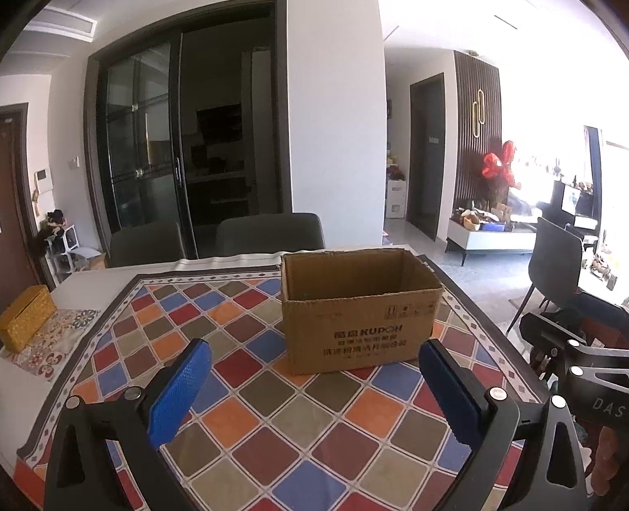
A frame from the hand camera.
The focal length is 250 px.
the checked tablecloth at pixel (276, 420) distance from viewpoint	0.3 m
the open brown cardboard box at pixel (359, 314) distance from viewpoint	0.3 m
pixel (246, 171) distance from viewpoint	1.7 m
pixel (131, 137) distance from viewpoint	1.3 m
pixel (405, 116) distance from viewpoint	3.1 m
